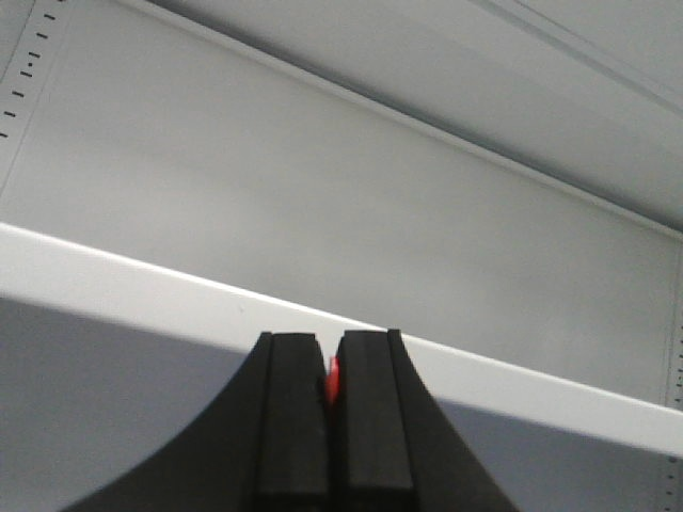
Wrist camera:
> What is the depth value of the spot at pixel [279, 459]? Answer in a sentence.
The spot at pixel [279, 459] appears at a camera distance of 0.072 meters.
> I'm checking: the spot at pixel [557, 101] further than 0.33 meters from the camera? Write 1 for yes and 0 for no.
1
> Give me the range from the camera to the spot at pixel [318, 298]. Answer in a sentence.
The photo places the spot at pixel [318, 298] at a depth of 0.577 meters.
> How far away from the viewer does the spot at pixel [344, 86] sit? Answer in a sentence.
From where the picture was taken, the spot at pixel [344, 86] is about 0.599 meters away.
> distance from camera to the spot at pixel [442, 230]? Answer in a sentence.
The camera is separated from the spot at pixel [442, 230] by 0.641 meters.
